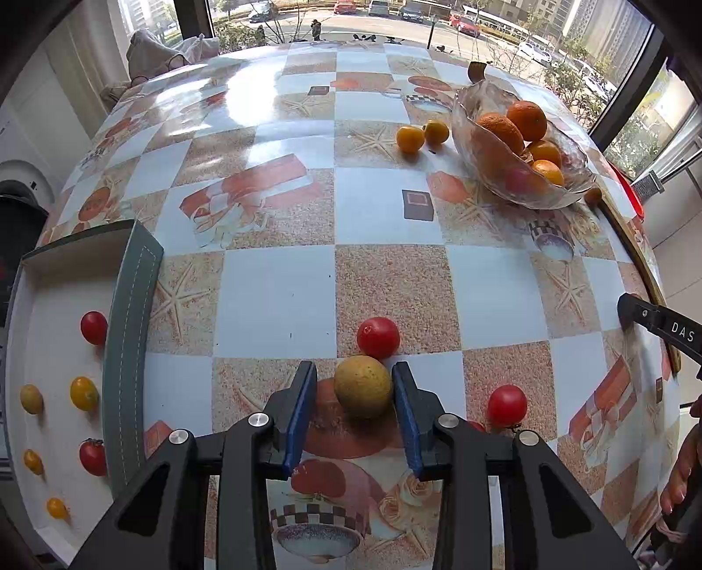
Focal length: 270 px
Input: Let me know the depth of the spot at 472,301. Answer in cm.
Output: 14.4 cm.
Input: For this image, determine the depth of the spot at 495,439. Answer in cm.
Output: 7.1 cm.
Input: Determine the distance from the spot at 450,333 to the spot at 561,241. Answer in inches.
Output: 5.2 in.
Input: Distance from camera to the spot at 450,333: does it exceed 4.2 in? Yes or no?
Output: Yes.
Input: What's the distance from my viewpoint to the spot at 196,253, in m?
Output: 0.147 m.
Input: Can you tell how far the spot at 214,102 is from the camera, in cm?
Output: 21.0 cm.
